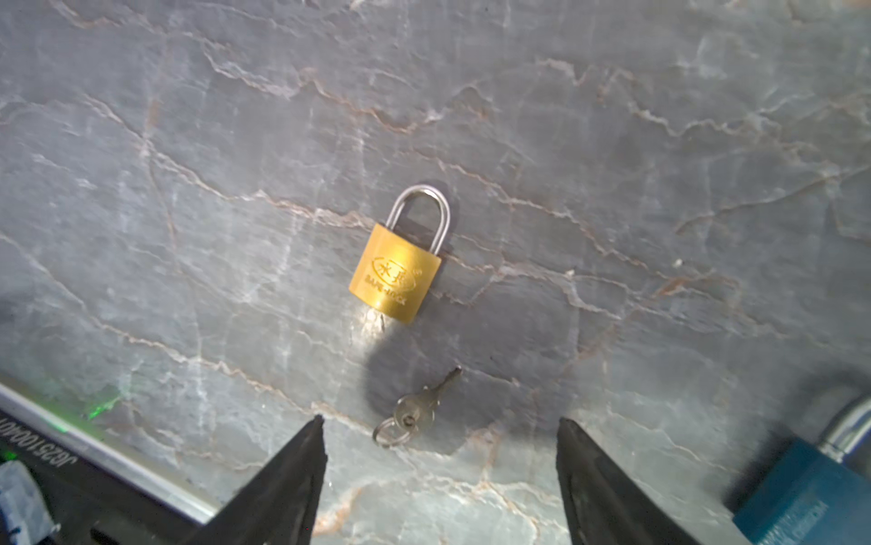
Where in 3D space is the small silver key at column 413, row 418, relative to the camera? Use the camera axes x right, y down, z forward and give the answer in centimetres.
(-1.0, 5.6, 11.7)
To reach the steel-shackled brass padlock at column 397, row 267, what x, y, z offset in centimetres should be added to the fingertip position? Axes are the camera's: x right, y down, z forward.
(-1.3, -4.9, 0.6)
